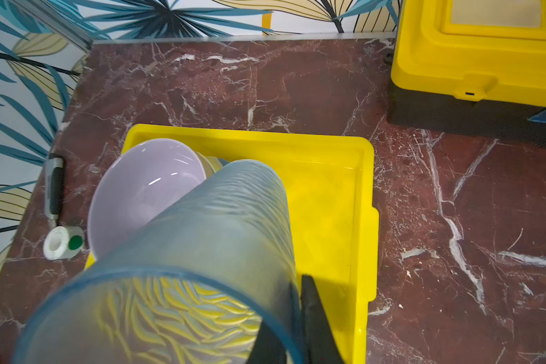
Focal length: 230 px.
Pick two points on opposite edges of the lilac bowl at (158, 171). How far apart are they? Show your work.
Physical span ≈ 14.7 cm
Opposite edges: (87, 225), (189, 148)
Apparent span = √((189 − 87)² + (225 − 148)²) = 128 px
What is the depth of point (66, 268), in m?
0.431
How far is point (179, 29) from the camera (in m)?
0.533
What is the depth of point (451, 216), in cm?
32.7
